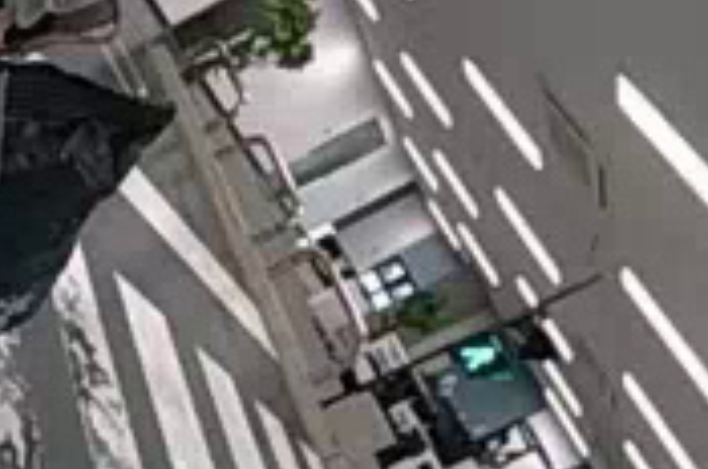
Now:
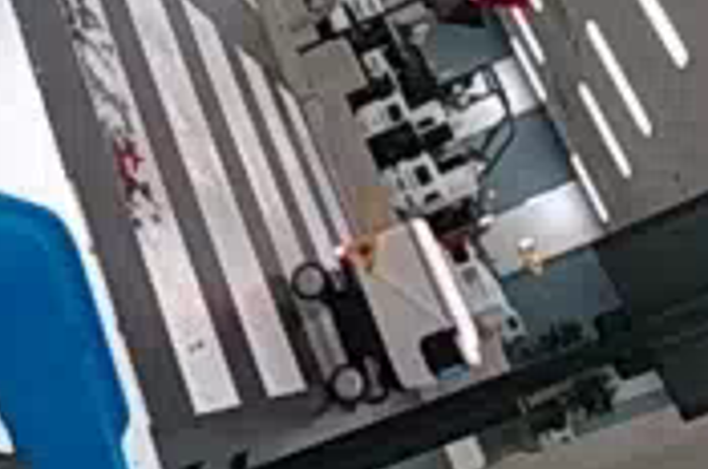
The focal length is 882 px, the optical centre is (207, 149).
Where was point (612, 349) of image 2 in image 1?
out of view
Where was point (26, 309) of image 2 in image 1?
out of view
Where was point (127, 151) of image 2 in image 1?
out of view
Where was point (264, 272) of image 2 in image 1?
out of view
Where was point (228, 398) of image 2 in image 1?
out of view
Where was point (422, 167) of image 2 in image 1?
out of view
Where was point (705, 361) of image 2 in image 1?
out of view
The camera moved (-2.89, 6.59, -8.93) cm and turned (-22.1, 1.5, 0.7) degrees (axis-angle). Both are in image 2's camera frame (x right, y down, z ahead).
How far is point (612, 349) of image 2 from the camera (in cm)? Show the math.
Same point in image 1: out of view, so can't triangulate
Depth ≈ 145.5 cm
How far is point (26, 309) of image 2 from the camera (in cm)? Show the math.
Same point in image 1: out of view, so can't triangulate
Depth ≈ 46.2 cm
